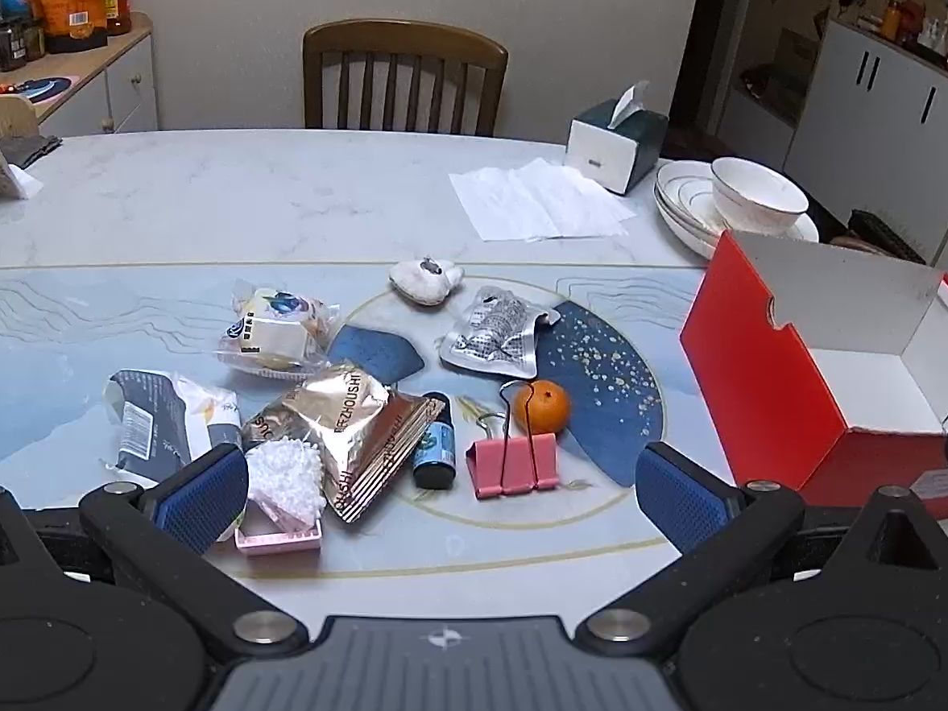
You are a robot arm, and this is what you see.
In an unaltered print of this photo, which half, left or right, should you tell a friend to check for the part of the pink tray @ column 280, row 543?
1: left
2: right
1

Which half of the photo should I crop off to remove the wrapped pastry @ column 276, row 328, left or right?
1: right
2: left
2

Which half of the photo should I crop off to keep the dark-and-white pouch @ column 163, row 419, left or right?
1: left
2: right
2

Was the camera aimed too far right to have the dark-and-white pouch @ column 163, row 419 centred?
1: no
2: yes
2

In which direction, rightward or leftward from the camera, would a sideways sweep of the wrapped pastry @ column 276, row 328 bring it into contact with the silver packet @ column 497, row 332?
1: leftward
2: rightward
2

